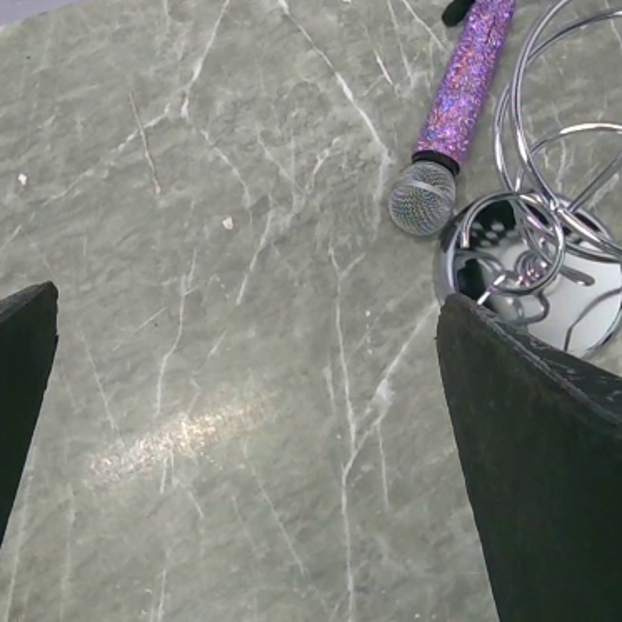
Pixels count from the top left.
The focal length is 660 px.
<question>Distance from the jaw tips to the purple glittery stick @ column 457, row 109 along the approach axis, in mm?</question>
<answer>Still 330 mm.</answer>
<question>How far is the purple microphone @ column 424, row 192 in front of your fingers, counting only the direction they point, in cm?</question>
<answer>Estimated 25.3 cm.</answer>
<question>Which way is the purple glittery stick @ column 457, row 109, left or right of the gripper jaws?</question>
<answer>Easy: right.</answer>
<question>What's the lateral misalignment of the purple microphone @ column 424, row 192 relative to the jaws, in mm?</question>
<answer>My estimate is 118 mm right.</answer>
